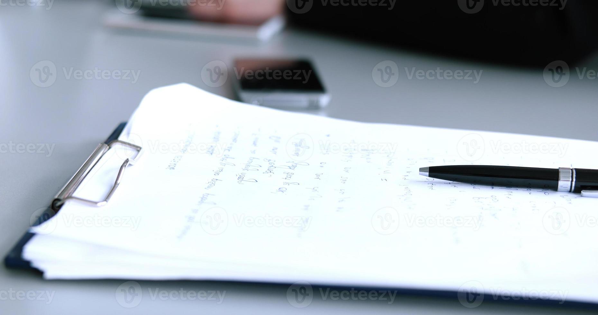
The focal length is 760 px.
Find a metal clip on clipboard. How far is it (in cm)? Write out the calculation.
Position in the image: (88, 168)
Endpoints: (52, 209), (134, 144)
Size in the image = √((134 − 52)² + (209 − 144)²) = 105 px
Real size ≈ 5.5 cm
Depth = focal length × real size / size in the image = 760 × 5.5 / 105 = 39.8 cm
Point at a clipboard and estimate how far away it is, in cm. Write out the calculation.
Position in the image: (69, 192)
Endpoints: (6, 267), (126, 123)
Size in the image = √((126 − 6)² + (267 − 123)²) = 187 px
Real size ≈ 9.4 cm
Depth = focal length × real size / size in the image = 760 × 9.4 / 187 = 38.2 cm
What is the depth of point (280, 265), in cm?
34.9
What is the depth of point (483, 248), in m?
0.365
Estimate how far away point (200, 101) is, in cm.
49.9
